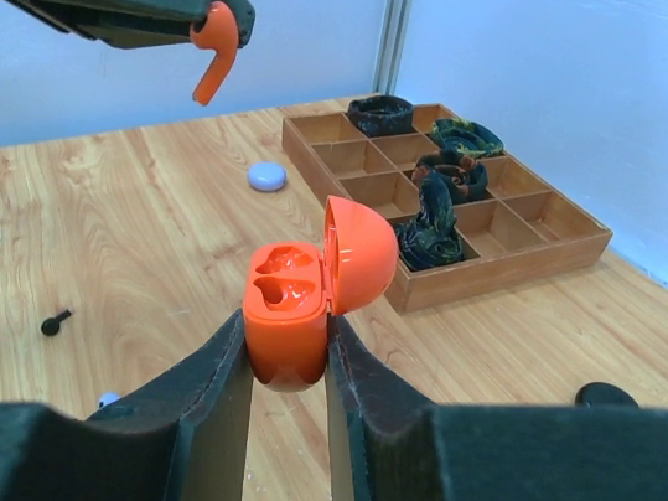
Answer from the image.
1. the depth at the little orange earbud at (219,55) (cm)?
Maybe 15.3 cm.
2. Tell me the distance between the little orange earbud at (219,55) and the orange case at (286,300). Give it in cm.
Around 8.6 cm, point to point.
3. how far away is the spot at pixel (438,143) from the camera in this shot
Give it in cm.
Around 65.7 cm.
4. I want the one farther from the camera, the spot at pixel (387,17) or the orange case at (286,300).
The spot at pixel (387,17) lies farther out.
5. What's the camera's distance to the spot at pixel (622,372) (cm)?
I'd say 44.5 cm.
